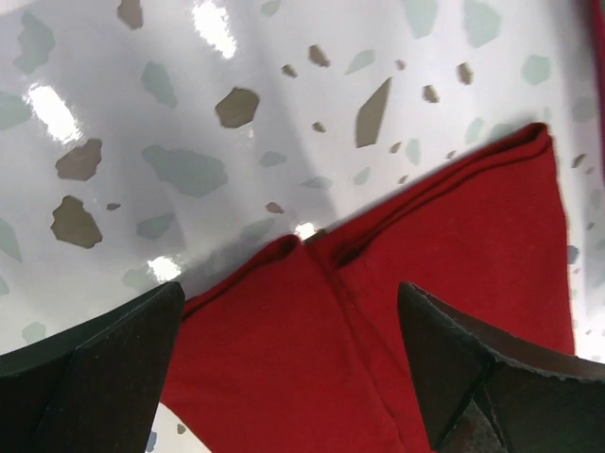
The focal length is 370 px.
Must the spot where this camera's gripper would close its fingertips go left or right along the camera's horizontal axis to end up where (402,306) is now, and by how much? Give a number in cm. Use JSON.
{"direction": "right", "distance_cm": 4.4}

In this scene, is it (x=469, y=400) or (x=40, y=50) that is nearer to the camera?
(x=469, y=400)

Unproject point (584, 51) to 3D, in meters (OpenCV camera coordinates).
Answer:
(0.144, -0.093, 0.190)

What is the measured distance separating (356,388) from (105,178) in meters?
0.180

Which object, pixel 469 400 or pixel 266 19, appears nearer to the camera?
pixel 469 400

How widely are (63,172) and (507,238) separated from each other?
0.225m

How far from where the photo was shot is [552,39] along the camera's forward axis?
0.182 metres

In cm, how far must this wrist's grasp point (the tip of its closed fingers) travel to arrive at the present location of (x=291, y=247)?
3.3

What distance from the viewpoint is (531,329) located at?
25.8cm

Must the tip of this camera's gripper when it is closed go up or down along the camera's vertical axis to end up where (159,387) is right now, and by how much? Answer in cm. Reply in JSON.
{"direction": "down", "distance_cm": 2.9}

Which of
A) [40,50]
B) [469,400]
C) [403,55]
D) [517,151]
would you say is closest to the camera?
[469,400]

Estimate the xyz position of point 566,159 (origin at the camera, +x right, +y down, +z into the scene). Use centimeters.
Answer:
(15.2, -4.2, 21.4)

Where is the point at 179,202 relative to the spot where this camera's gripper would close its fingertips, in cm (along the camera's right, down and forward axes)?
(-4.8, -3.6, 1.0)

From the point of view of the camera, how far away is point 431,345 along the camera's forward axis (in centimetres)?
10.9

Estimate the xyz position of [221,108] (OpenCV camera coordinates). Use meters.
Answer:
(-0.035, -0.049, 0.149)

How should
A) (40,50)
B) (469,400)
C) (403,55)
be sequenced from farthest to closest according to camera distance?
(403,55) > (40,50) > (469,400)

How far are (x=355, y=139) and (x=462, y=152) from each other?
0.062m

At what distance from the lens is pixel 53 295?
15.7 cm

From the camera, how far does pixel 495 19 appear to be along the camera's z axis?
0.169m

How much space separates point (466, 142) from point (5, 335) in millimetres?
234

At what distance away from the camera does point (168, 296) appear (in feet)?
0.432

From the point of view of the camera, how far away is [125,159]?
14.6 centimetres

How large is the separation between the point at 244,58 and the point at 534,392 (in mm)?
141

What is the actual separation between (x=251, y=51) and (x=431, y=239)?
129 mm

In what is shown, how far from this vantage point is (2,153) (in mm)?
133

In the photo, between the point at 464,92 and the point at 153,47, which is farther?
the point at 464,92

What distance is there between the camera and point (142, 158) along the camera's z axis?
5.79 inches
